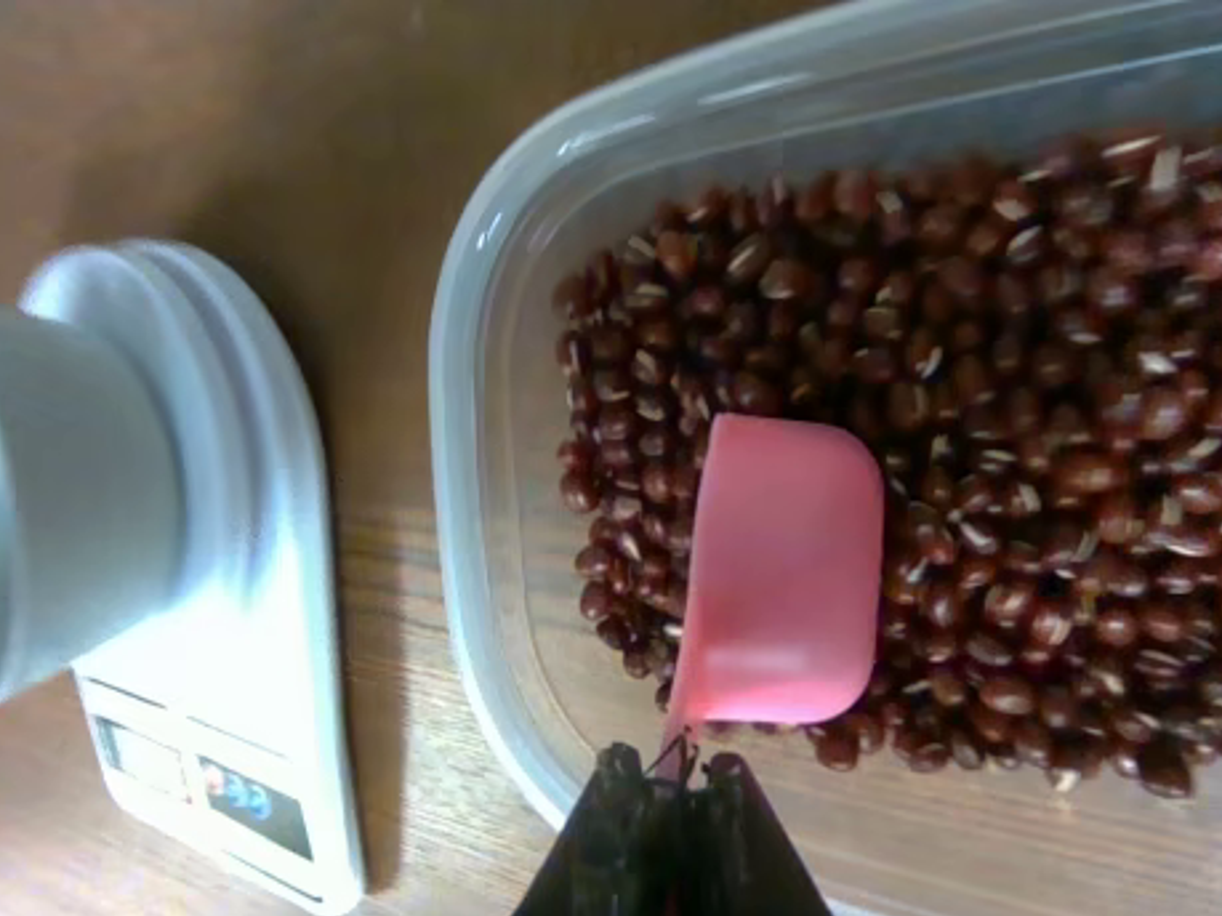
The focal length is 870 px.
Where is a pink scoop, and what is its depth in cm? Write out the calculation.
Location: (784, 587)
Edges: (766, 719), (806, 424)
Span in the image = √((806 - 766)² + (719 - 424)²) = 298 px
Physical span ≈ 4.2 cm
Distance = focal length × physical span / span in the image = 870 × 4.2 / 298 = 12.3 cm
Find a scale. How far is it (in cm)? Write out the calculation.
Location: (208, 688)
Edges: (151, 240), (243, 875)
Span in the image = √((243 - 151)² + (875 - 240)²) = 642 px
Physical span ≈ 22.2 cm
Distance = focal length × physical span / span in the image = 870 × 22.2 / 642 = 30.1 cm
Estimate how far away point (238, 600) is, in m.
0.26
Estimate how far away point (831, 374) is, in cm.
13.2
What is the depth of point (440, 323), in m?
0.14
